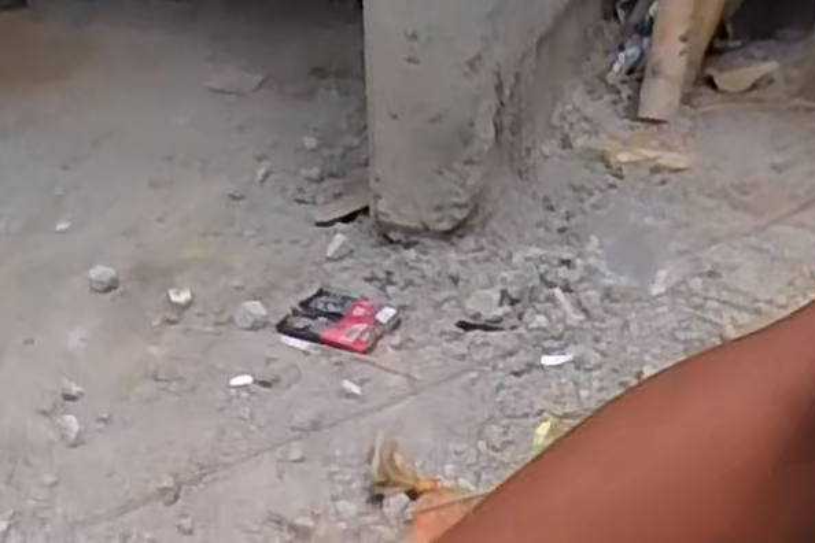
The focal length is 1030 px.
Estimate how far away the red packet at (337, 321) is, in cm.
104.3
